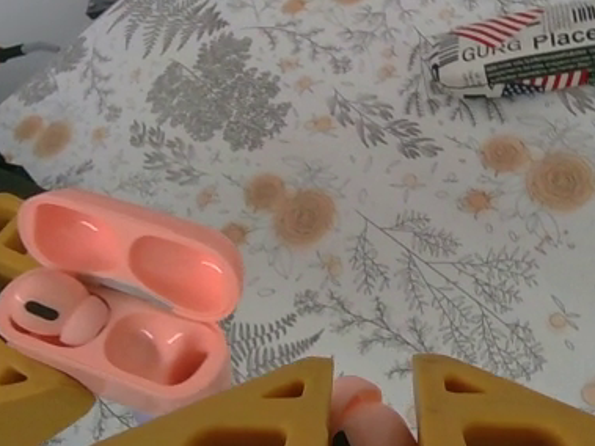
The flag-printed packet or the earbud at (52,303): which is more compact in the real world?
The earbud
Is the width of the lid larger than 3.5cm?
No
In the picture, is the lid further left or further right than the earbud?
Right
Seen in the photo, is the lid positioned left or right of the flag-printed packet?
Left
